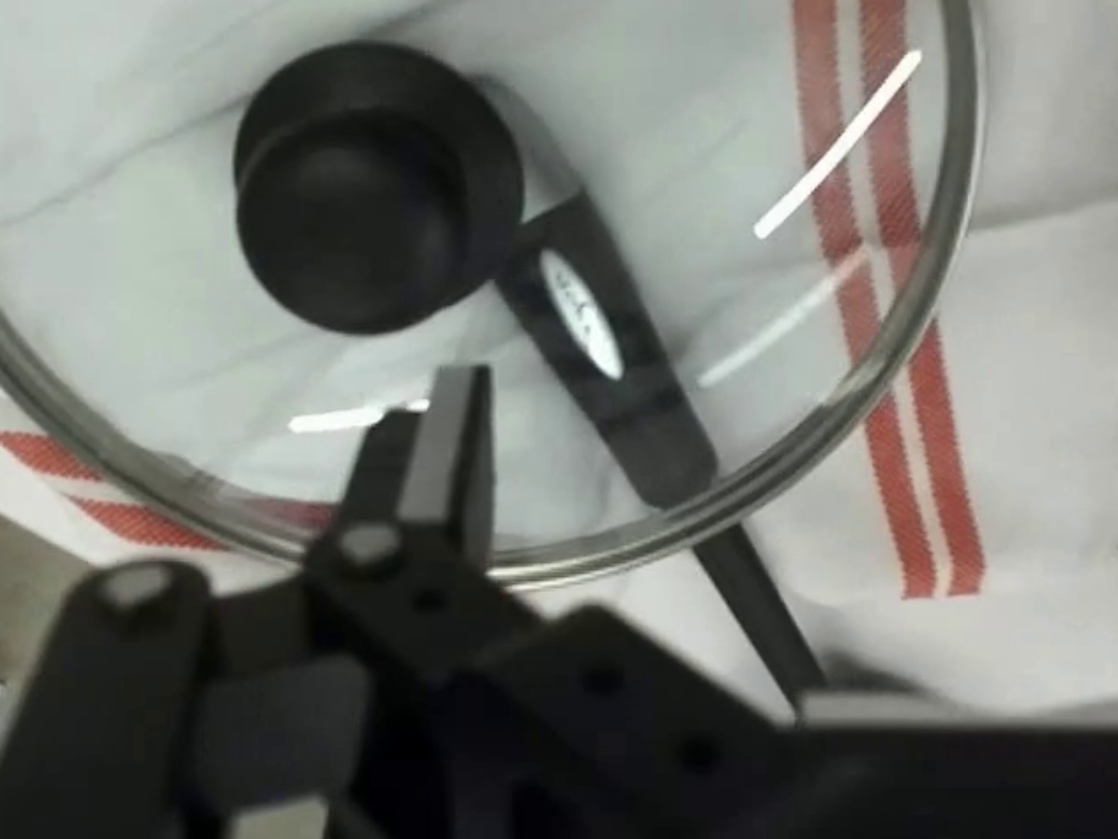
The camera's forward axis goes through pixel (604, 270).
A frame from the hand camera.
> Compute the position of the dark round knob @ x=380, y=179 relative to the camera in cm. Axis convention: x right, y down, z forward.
(-3.9, -1.6, 23.5)
